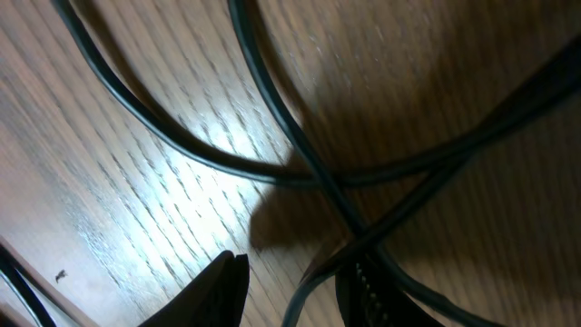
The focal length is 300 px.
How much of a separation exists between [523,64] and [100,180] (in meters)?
0.135

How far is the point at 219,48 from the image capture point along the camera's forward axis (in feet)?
0.277

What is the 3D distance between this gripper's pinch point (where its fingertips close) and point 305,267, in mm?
11

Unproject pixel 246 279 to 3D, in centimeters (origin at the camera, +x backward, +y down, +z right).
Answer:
(-10.5, 4.1, -1.7)

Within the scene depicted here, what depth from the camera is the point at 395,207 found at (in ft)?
0.304

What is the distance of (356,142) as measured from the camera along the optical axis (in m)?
0.088

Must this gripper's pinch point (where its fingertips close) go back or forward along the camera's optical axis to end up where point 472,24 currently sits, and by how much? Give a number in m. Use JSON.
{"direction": "back", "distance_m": 0.020}

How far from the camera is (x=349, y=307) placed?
90mm

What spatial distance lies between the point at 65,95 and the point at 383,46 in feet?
0.328

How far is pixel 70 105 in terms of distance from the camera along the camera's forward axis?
0.096 meters

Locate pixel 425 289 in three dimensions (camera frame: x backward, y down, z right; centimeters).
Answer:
(-10.1, 4.3, 4.6)

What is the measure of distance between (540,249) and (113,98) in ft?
0.472

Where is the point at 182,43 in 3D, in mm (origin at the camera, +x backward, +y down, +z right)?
(-85, -35, -32)

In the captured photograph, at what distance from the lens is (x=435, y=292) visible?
0.102 m

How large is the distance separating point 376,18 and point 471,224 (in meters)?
0.069

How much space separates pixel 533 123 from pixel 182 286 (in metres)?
0.129

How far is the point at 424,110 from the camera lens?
0.083 m

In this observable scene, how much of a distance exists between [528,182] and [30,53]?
6.19 inches

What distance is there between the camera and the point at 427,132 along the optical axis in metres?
0.085

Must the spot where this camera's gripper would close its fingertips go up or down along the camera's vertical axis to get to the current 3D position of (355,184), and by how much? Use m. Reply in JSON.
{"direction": "up", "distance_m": 0.027}

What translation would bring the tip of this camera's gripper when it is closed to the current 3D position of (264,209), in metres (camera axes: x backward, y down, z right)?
(-0.004, -0.019, -0.008)

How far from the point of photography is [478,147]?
3.25 inches
